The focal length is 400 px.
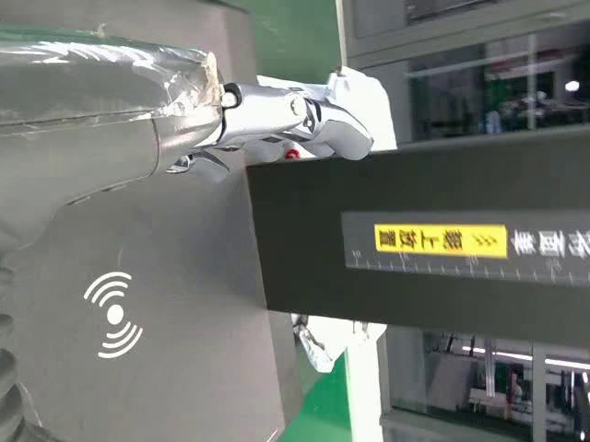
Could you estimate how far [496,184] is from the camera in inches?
11.00

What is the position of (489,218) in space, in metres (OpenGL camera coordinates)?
(0.135, 0.002, -0.287)

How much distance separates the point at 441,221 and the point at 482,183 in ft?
0.127

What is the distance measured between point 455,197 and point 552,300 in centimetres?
9.3

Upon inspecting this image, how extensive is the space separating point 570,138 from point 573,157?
12 millimetres

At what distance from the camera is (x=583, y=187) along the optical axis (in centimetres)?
25.7

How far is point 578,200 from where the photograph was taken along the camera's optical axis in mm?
260

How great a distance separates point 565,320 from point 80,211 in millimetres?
321

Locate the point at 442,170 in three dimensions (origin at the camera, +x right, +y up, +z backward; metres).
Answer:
(0.105, 0.036, -0.294)

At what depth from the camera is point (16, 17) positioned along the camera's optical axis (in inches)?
7.39

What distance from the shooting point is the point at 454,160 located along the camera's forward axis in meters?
0.289

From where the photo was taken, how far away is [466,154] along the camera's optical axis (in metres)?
0.284

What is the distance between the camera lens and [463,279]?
306 mm

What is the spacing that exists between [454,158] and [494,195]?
0.120 ft

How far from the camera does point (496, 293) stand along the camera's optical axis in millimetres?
297

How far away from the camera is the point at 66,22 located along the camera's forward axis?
211 millimetres

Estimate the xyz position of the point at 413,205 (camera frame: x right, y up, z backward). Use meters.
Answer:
(0.089, 0.012, -0.310)

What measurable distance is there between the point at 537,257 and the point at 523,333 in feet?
0.193
